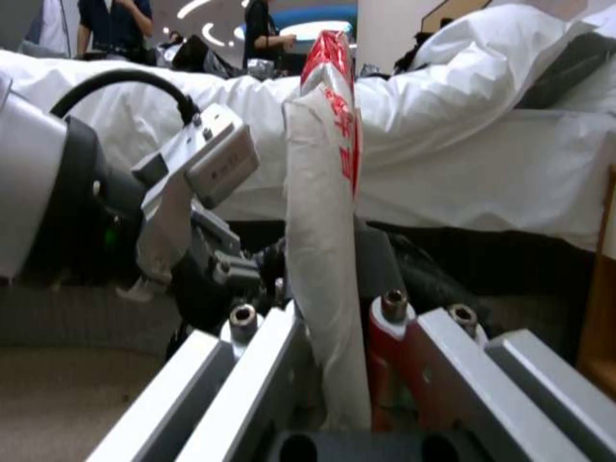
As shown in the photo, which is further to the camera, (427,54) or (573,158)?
(427,54)

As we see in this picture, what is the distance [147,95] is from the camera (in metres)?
0.635

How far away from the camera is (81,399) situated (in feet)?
2.261

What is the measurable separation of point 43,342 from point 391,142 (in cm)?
99.8

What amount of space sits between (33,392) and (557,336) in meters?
1.311

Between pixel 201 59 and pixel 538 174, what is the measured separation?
31.84 inches

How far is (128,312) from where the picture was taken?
2.660 feet

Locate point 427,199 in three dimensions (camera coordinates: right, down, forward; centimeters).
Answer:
(26.0, -5.6, 68.4)

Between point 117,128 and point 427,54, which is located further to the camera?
point 427,54

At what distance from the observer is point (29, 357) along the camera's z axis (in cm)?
82.3

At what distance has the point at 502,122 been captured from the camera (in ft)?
2.220

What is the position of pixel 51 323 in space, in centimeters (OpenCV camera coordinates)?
(-69.9, 18.2, 84.2)

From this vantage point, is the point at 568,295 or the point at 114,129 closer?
the point at 114,129

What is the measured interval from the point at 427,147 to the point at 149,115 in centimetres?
57.3

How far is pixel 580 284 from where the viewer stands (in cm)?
80.3

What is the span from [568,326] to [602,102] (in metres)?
0.434

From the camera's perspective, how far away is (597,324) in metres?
0.774

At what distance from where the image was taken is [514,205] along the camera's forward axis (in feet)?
2.308

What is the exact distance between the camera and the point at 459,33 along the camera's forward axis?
0.797 meters

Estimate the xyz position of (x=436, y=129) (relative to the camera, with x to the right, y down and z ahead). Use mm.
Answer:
(261, -160, 641)

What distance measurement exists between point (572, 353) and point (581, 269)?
6.99 inches
